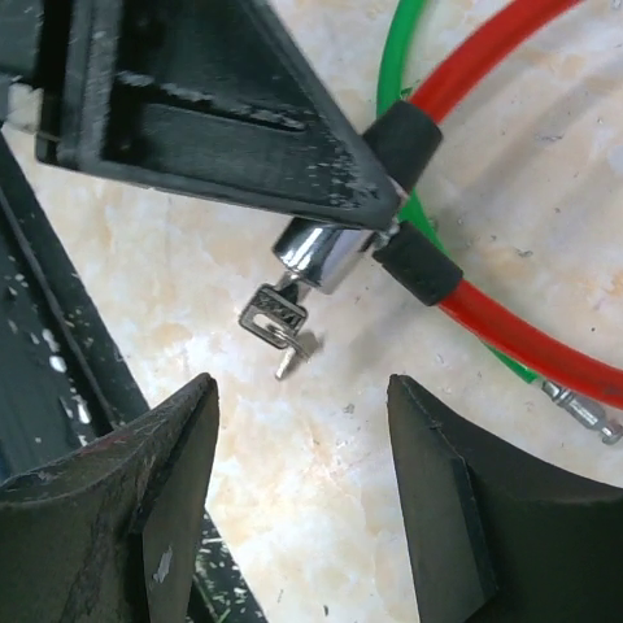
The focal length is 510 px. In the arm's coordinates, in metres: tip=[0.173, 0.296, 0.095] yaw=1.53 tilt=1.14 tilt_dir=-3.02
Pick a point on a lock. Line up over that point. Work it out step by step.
Lock: pixel (322, 249)
Going straight down, the gripper lands at: (368, 404)
Gap right in the picture ≈ 0.006 m, after correcting for the viewing angle (in raw pixels, the point is left of the landing spot)
Gap up in the picture ≈ 0.038 m
Picture right, in the arm's axes = (cos(yaw), sin(yaw)) = (cos(1.53), sin(1.53)) = (0.041, 0.999)
Picture up, in the arm's axes = (-sin(yaw), cos(yaw)) = (-0.999, 0.041)
Move = gap right × picture right + gap up × picture up = 0.006 × (0.041, 0.999) + 0.038 × (-0.999, 0.041) = (-0.038, 0.008) m
Goal = tip + move = (0.173, 0.296) + (-0.038, 0.008) = (0.135, 0.304) m
Distance to move = √((-0.038)² + 0.008²) = 0.039 m
Lined up before moving (within 0.02 m)? 0.039 ≥ 0.02, so no
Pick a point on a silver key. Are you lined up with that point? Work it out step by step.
Silver key: pixel (280, 318)
Going straight down, the gripper lands at: (368, 404)
Gap right in the picture ≈ -0.009 m
Gap up in the picture ≈ 0.020 m
Picture right, in the arm's axes = (cos(yaw), sin(yaw)) = (cos(1.53), sin(1.53)) = (0.041, 0.999)
Picture up, in the arm's axes = (-sin(yaw), cos(yaw)) = (-0.999, 0.041)
Move = gap right × picture right + gap up × picture up = -0.009 × (0.041, 0.999) + 0.020 × (-0.999, 0.041) = (-0.020, -0.008) m
Goal = tip + move = (0.173, 0.296) + (-0.020, -0.008) = (0.153, 0.288) m
Distance to move = √((-0.020)² + (-0.008)²) = 0.022 m
Lined up (within 0.02 m)? 0.022 ≥ 0.02, so no
